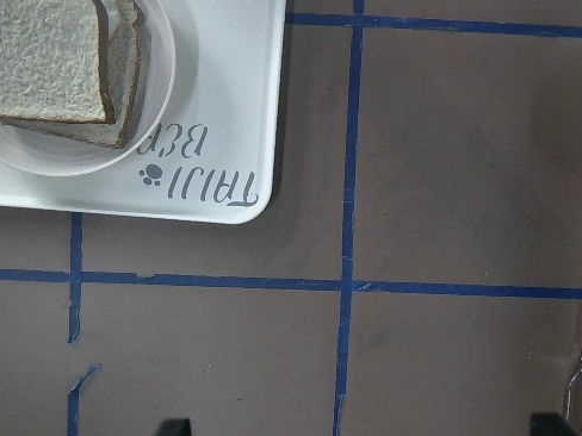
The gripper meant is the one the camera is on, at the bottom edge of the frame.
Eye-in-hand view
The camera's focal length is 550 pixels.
For a straight-on approach to the bread at pixel (42, 11), shift the end effector 23cm left and 20cm up.
The bread at pixel (42, 11) appears at a camera distance of 43cm.
